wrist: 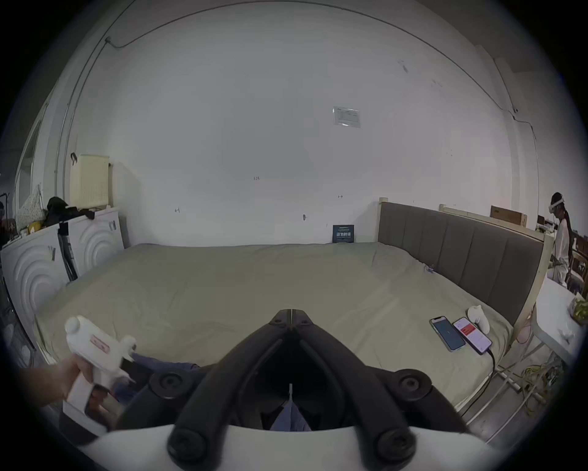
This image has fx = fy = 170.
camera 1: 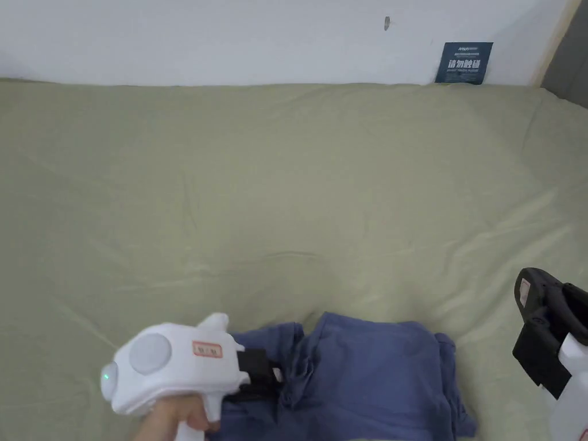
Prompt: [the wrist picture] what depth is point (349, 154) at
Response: I'd estimate 1165 mm.

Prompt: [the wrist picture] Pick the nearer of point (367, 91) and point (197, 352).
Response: Point (197, 352) is closest.

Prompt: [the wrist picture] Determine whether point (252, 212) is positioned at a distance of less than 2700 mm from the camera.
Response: Yes

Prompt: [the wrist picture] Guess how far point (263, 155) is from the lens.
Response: Roughly 1113 mm.

